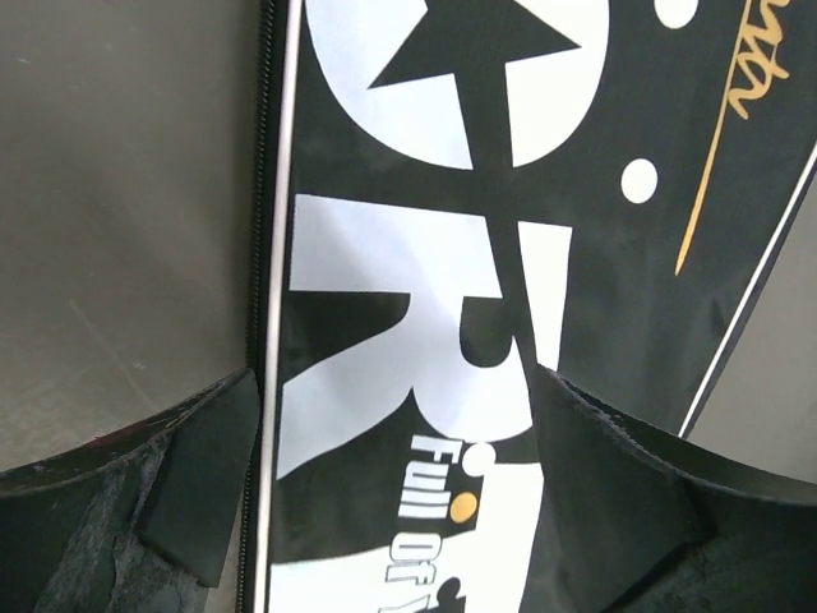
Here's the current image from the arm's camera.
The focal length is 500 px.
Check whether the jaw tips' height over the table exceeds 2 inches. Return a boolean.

False.

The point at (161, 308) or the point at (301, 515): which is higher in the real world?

point at (301, 515)

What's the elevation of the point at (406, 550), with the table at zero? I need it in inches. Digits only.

0.6

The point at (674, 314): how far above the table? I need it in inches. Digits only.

0.0

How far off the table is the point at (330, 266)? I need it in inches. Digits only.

0.8

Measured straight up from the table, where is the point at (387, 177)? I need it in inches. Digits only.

0.6

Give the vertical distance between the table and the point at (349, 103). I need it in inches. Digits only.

0.8

